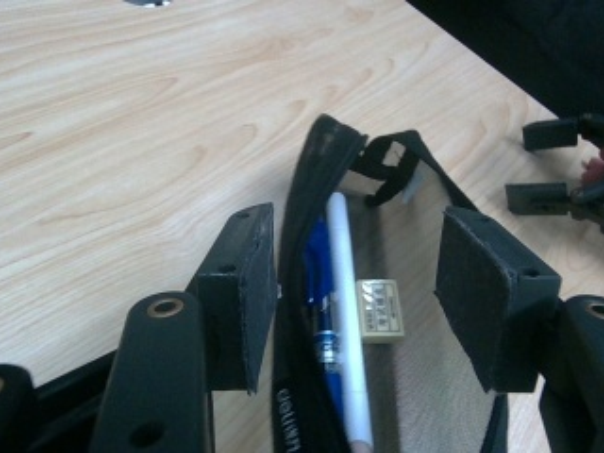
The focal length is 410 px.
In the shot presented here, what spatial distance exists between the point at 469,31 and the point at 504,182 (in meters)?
1.005

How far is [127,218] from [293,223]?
0.355 feet

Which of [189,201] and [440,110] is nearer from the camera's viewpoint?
[189,201]

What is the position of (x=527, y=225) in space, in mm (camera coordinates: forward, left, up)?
(297, -168, 1)

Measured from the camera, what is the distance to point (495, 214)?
0.295 m

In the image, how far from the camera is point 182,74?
0.964ft

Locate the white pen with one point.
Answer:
(348, 312)

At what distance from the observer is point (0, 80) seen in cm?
25.5

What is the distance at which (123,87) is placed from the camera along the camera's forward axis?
0.900 ft

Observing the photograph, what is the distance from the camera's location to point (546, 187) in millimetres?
271

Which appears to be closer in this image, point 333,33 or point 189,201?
point 189,201

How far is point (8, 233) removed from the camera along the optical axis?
8.06 inches

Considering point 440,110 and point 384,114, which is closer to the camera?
point 384,114

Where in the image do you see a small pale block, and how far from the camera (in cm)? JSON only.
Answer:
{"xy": [378, 308], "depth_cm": 21.3}

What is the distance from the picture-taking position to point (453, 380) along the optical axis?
0.215 meters

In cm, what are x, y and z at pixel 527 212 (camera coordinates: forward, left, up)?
(28.6, -16.2, 1.0)

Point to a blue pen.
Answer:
[321,284]

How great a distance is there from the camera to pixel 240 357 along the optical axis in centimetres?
7.9

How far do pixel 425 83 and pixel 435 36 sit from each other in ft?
0.296

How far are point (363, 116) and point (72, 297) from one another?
9.08 inches
